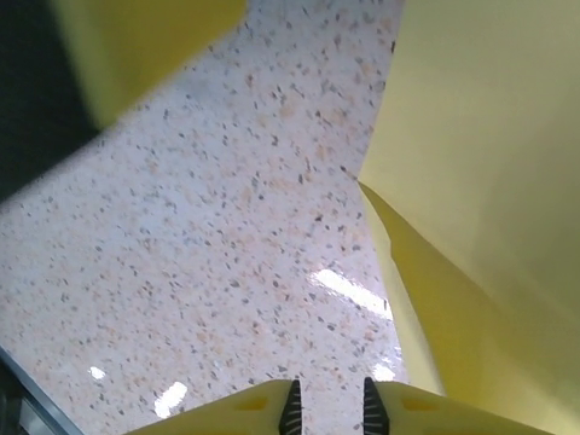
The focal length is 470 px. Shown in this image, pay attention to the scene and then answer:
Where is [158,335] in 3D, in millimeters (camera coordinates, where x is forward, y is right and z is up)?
(222, -60, -55)

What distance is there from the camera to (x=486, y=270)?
132 mm

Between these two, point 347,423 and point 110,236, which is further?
point 110,236

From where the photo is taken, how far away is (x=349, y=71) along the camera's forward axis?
15.2 centimetres

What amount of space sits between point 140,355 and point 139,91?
194 mm

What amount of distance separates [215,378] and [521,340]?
5.01 inches

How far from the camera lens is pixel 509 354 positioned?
5.08 inches

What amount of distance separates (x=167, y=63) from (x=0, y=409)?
32.4 centimetres

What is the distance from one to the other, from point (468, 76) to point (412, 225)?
1.81 inches

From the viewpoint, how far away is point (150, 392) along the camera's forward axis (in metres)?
0.23

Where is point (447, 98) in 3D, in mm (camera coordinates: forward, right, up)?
(134, 46, 34)

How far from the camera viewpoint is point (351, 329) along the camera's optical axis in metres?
0.16

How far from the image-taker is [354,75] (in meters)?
0.15

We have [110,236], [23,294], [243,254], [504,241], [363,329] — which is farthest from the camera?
[23,294]

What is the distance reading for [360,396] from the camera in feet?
0.53

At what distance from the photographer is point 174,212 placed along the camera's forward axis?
0.680 ft

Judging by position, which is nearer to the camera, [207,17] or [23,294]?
[207,17]

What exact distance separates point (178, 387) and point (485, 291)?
148 millimetres

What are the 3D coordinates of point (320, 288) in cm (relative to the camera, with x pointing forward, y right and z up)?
(16.6, 1.1, -2.5)

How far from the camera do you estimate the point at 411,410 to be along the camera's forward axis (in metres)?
0.07

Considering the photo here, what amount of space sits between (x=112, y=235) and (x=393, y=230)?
14.7cm

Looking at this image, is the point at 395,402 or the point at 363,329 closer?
the point at 395,402

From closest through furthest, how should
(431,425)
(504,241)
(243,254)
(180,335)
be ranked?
1. (431,425)
2. (504,241)
3. (243,254)
4. (180,335)
